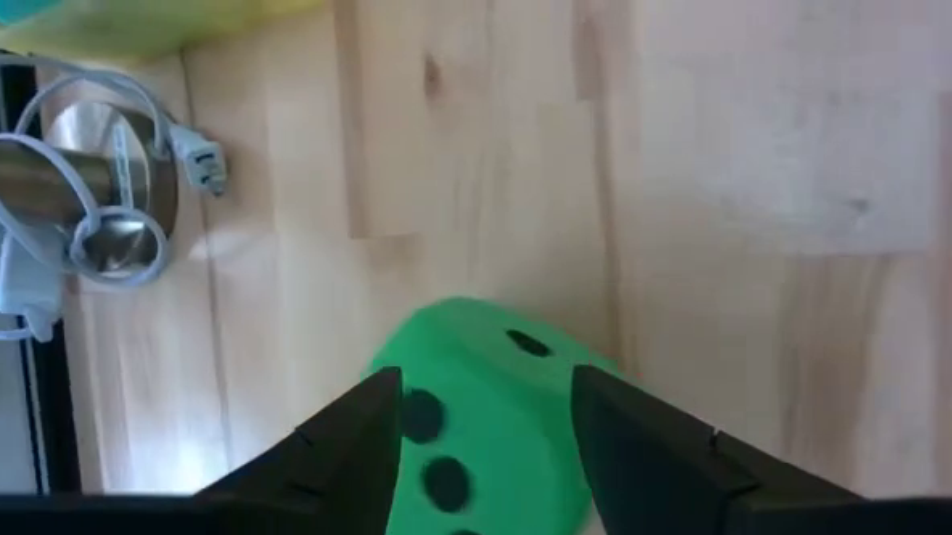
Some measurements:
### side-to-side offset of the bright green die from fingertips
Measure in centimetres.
right by 0.3

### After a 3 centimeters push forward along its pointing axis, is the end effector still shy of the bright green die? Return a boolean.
false

